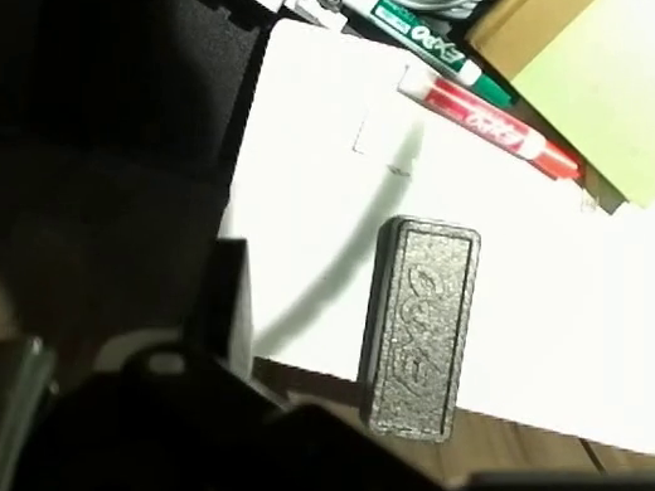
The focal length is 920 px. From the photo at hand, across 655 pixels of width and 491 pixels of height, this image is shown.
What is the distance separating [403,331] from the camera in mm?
557

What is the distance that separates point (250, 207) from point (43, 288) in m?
0.483

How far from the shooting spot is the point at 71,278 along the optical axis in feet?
3.332

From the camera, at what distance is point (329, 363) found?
566 mm

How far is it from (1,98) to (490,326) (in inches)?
48.57

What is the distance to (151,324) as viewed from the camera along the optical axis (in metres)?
0.963

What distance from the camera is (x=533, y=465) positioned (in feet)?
3.041

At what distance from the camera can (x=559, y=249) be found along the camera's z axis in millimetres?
566

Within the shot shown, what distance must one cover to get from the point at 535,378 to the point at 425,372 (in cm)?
7.3

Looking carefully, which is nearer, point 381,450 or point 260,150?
point 381,450

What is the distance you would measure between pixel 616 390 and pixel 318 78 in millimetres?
267

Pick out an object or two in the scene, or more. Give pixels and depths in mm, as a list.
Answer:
- red marker (490, 122): 554 mm
- board eraser (421, 332): 558 mm

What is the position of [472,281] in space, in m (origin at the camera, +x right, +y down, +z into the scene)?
(0.087, 0.021, 0.554)

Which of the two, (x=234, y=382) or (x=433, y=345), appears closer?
(x=234, y=382)

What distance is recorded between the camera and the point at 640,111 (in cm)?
52.8

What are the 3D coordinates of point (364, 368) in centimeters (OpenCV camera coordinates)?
(2.3, 7.4, 56.5)

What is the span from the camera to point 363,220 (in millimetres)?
562

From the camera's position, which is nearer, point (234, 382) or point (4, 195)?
point (234, 382)
